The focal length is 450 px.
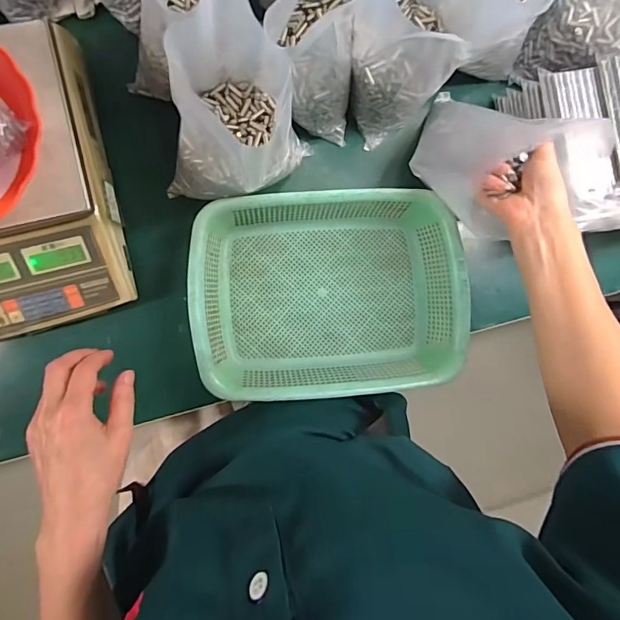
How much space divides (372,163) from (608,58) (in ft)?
0.926

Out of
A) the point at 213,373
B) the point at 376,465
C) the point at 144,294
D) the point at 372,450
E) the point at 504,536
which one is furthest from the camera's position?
the point at 144,294

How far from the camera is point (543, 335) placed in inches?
15.98

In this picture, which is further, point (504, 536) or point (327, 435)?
point (327, 435)

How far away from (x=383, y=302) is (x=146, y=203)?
14.41 inches

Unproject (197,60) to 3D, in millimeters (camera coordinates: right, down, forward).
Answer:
(-110, -242, 399)

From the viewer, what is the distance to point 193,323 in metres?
0.471

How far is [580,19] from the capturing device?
489 mm

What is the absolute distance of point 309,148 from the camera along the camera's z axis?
1.810ft

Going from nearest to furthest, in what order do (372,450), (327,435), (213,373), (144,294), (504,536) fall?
(504,536) < (372,450) < (327,435) < (213,373) < (144,294)

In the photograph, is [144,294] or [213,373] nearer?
[213,373]

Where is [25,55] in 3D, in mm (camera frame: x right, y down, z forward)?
(-283, -253, 403)

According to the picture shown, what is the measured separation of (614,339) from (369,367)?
249 millimetres

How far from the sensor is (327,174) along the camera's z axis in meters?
0.571

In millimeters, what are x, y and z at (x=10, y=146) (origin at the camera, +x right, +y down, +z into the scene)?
(-278, -153, 387)

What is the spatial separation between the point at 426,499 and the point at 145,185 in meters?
0.551

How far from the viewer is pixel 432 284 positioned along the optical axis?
54.5 cm

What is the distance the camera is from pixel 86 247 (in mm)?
459

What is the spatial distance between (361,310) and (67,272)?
0.347 meters

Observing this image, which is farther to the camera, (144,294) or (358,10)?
(144,294)

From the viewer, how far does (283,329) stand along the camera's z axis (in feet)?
1.865

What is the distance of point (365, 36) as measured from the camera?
0.454m

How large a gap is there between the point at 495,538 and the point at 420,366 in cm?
28.0
